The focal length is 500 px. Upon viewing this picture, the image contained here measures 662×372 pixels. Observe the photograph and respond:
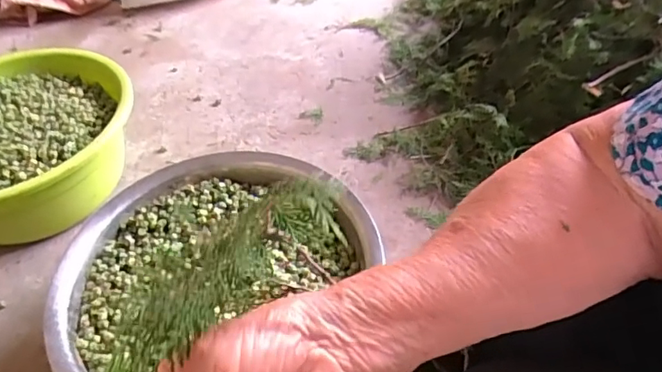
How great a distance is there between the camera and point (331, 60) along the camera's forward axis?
127.1 centimetres

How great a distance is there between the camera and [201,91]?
117.4 cm

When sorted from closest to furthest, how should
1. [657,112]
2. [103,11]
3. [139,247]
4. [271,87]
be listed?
1. [657,112]
2. [139,247]
3. [271,87]
4. [103,11]

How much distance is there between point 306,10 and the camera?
1.441m

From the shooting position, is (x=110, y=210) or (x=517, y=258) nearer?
(x=517, y=258)

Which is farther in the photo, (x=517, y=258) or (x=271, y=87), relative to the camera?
(x=271, y=87)

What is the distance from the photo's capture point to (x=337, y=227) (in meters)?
0.754

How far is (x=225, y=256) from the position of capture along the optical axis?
74.8 centimetres

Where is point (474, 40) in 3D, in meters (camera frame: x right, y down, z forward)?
(0.327, -0.335, 1.167)

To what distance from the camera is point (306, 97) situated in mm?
1161

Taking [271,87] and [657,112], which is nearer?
[657,112]

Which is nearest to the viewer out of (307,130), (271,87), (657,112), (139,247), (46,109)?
(657,112)

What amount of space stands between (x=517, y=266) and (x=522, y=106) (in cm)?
74.7

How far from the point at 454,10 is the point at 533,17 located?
0.982ft

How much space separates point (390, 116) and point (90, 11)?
0.995m

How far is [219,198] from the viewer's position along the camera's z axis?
2.651ft

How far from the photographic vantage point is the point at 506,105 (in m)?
0.958

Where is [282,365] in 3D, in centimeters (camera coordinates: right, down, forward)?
(-2.2, 8.1, 22.9)

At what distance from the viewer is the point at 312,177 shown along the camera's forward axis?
0.789 m

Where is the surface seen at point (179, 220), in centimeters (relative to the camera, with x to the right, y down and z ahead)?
(-23.8, 5.3, 78.2)

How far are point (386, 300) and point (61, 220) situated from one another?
81.3 cm

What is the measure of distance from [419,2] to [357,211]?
2.917ft

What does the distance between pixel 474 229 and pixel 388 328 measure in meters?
0.070
